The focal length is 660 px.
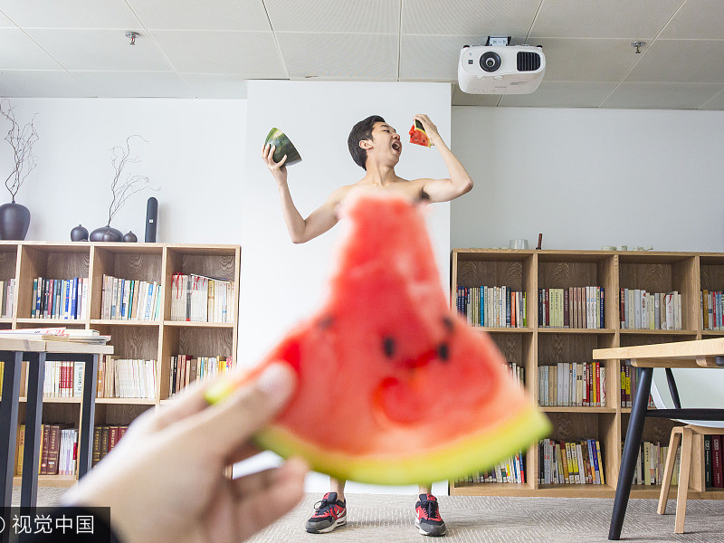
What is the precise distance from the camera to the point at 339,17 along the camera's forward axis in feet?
10.8

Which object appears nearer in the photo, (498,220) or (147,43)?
(147,43)

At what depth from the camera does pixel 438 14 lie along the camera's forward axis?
10.7 ft

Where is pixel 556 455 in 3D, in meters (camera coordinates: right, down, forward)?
(1.17, 1.11, 3.95)

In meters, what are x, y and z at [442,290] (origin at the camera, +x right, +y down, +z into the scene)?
(0.04, 0.01, 0.33)

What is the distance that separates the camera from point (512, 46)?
343cm

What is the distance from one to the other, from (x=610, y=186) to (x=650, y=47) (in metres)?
1.04

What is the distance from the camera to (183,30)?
3.50m

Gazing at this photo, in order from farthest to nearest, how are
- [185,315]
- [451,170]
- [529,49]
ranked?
[185,315] → [529,49] → [451,170]

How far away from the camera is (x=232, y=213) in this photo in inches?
171

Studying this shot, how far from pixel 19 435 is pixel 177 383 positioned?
0.99 m

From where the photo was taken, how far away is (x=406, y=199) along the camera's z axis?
331mm

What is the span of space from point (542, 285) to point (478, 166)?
0.89 metres

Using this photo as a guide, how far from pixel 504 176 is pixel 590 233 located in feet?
2.22

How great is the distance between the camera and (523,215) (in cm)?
433

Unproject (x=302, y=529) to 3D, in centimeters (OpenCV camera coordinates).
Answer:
(-25, 109, 278)

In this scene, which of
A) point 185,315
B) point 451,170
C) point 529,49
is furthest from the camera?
point 185,315

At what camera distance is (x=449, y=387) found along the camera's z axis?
331mm

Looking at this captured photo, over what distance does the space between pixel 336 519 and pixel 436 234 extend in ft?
5.65

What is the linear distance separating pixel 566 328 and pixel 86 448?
8.75 ft

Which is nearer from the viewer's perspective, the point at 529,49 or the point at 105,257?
the point at 529,49

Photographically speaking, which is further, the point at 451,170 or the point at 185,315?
the point at 185,315

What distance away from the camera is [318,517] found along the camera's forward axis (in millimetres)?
2699
